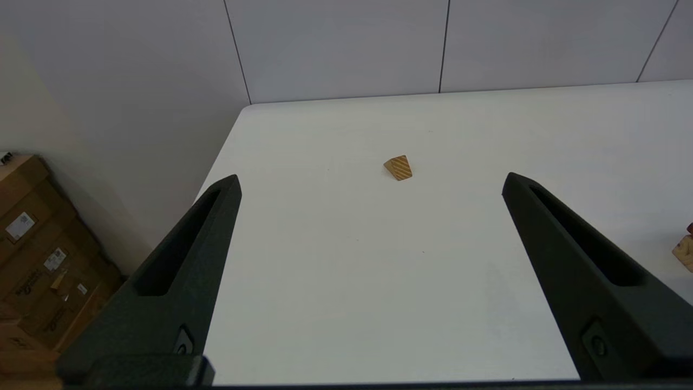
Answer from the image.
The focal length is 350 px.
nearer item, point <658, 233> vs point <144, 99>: point <658, 233>
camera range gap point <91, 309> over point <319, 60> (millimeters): 442
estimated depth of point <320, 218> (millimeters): 462
